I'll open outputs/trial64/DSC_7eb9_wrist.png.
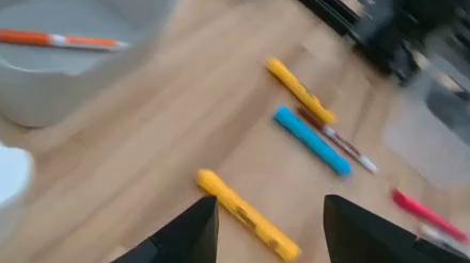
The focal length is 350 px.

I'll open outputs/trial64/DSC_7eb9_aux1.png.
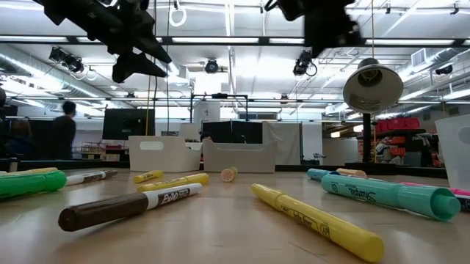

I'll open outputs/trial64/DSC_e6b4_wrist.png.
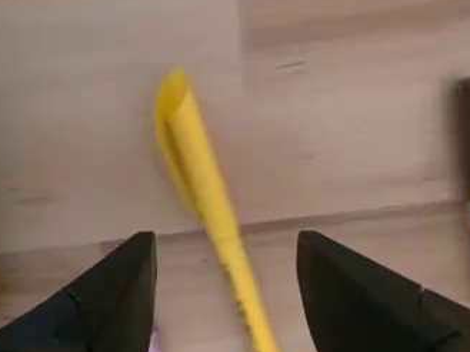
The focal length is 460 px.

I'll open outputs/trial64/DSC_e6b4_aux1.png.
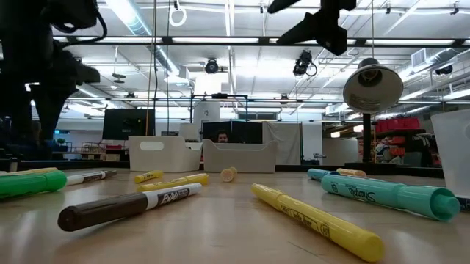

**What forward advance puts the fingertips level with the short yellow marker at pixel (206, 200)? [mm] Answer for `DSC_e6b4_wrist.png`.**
61 mm.

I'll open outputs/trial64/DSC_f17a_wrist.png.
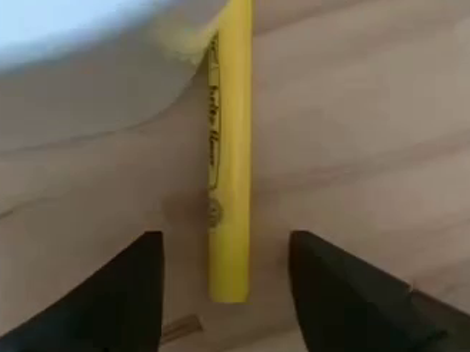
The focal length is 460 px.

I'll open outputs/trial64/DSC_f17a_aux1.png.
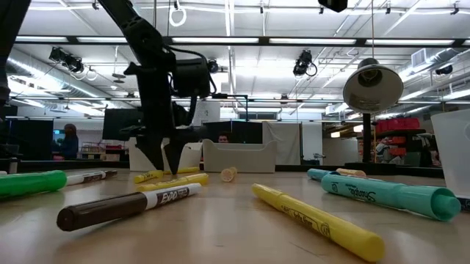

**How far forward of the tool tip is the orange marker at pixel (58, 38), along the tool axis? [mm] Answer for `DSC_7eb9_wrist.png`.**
256 mm.

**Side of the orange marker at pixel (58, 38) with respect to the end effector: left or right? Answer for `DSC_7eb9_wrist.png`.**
Left.

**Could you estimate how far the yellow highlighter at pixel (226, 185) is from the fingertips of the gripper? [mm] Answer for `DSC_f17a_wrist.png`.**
17 mm.

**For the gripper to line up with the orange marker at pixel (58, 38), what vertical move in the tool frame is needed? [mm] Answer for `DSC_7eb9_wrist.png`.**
47 mm up.

